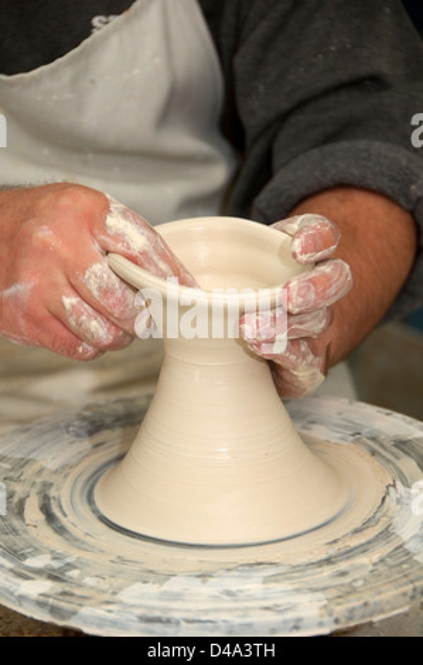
Distance (the clay pot at (217, 408), the spot at (228, 245)): 4 in
the clay pot at (217, 408) distance from viewpoint: 29 in
the spot at (210, 266) distance from lens: 30 in
